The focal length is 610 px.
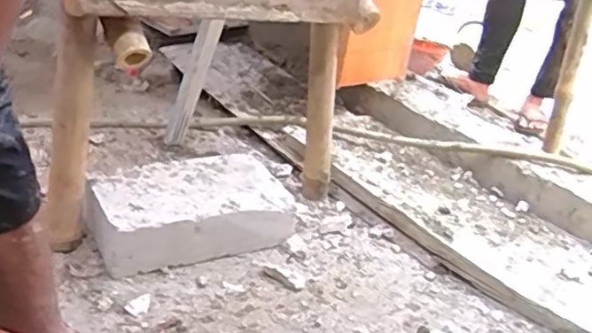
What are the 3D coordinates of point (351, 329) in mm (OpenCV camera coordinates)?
(86, 255, 949)

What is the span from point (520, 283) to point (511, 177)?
369mm

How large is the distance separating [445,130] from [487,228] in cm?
33.9

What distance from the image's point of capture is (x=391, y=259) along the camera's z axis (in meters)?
1.155

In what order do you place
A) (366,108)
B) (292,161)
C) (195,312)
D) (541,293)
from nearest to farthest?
(195,312)
(541,293)
(292,161)
(366,108)

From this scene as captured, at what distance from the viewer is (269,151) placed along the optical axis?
4.878 feet

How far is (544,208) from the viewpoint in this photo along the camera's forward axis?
1.325m

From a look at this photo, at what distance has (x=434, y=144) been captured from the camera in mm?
1427

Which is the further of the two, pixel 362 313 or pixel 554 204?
pixel 554 204

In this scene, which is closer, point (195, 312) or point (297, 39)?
point (195, 312)

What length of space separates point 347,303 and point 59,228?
1.617 ft

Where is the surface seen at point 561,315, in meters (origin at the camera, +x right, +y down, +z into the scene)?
(0.433, 0.244, 0.995)

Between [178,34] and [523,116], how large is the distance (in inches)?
51.48

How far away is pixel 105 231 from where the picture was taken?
0.977m

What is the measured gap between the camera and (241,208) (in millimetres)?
1071

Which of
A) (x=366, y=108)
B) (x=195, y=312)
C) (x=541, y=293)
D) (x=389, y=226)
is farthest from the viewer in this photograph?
(x=366, y=108)

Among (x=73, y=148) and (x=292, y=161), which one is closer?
(x=73, y=148)

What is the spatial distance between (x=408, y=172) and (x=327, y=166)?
21.8cm

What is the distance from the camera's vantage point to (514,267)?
110.8cm

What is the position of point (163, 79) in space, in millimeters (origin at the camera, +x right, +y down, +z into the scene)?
(-392, -258, 1802)

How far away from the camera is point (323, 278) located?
1.066 metres

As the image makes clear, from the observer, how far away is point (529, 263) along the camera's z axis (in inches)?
44.80

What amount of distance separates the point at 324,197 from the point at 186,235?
1.331 ft
